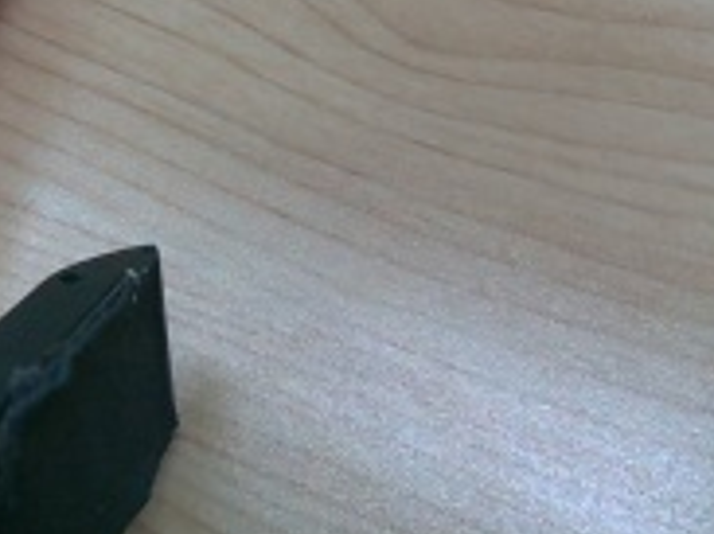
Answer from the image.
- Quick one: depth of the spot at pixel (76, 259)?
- about 11.8 cm
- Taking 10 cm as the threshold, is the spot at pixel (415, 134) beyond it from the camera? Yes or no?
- yes
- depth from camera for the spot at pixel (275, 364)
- about 10.9 cm
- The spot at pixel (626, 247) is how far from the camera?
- about 11.2 cm
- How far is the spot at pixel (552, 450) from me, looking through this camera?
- about 10.1 cm
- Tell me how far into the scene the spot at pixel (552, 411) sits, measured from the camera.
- about 10.3 cm
